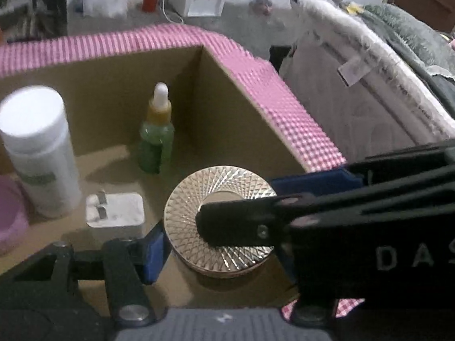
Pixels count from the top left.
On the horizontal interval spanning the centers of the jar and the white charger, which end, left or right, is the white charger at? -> left
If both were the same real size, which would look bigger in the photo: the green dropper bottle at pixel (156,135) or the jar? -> the jar
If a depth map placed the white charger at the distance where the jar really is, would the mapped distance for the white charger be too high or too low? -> too low
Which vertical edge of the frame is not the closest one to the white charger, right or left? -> right
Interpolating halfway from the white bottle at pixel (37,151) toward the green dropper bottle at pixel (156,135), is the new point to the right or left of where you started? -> right
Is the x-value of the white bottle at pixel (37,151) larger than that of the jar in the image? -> no
